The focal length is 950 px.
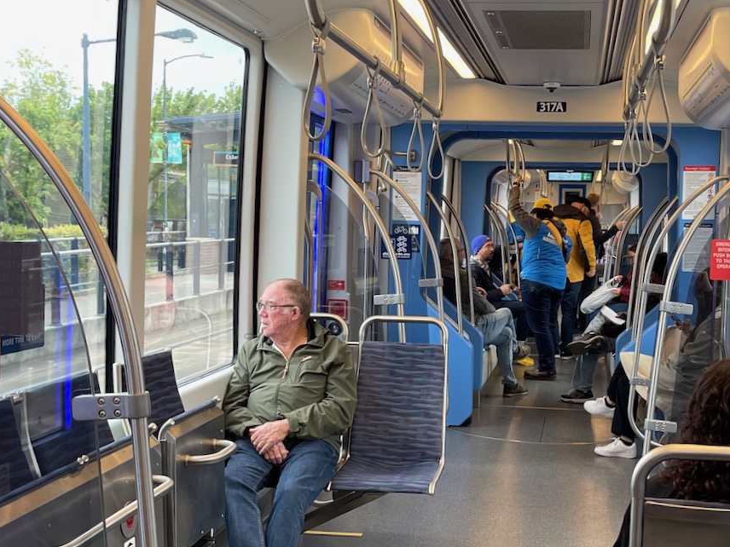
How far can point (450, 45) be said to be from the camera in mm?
6769

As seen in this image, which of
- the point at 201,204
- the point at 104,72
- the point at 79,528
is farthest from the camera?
the point at 201,204

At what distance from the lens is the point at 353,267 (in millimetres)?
5459

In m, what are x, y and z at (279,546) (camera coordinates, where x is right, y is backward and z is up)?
(-0.32, -3.64, -1.05)

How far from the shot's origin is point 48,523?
1.91 m

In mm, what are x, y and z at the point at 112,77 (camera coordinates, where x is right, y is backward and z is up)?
(-989, -3883, 773)

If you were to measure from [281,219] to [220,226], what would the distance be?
1.29 feet

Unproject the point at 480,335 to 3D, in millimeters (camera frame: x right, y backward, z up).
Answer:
(909, -7372, -486)

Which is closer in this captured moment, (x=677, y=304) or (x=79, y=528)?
(x=79, y=528)

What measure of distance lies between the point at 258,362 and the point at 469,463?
2.23 meters

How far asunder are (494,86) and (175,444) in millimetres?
5617

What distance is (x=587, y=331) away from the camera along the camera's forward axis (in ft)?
25.4

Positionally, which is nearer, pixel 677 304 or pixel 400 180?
pixel 677 304

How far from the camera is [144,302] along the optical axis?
13.1 feet

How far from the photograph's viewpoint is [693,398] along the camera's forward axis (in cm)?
234

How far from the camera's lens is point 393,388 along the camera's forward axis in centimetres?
435

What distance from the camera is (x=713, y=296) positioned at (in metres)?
4.65

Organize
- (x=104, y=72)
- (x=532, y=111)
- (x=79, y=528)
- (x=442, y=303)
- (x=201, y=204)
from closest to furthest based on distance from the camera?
(x=79, y=528) < (x=104, y=72) < (x=201, y=204) < (x=442, y=303) < (x=532, y=111)

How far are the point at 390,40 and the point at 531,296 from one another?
12.0 feet

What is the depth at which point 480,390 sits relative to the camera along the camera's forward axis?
26.3 feet

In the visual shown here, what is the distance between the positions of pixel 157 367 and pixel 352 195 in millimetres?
2055

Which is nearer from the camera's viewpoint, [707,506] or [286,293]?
[707,506]

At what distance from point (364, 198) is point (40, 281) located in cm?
282
